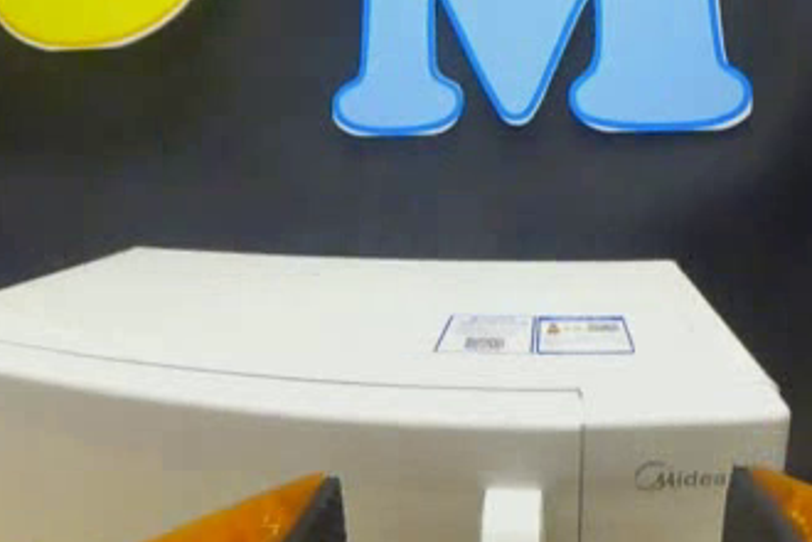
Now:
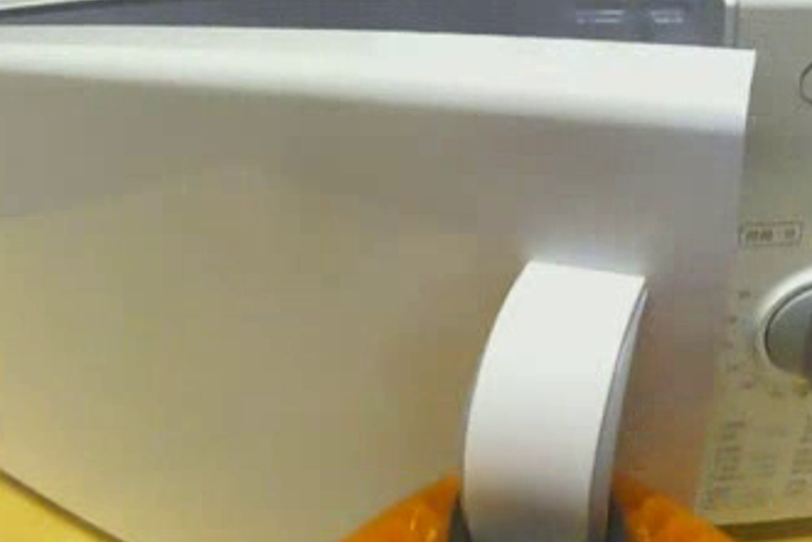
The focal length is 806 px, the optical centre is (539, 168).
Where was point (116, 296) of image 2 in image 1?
out of view
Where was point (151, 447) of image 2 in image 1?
out of view
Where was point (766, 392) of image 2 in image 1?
out of view
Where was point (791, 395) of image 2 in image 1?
out of view
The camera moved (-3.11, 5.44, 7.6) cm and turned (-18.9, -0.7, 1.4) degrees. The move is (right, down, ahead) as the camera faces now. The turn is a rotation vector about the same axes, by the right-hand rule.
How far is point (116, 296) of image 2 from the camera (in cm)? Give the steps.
Match in image 1: out of view, so can't triangulate
Depth ≈ 16.9 cm
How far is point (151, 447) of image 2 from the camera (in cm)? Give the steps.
Match in image 1: out of view, so can't triangulate
Depth ≈ 19.6 cm
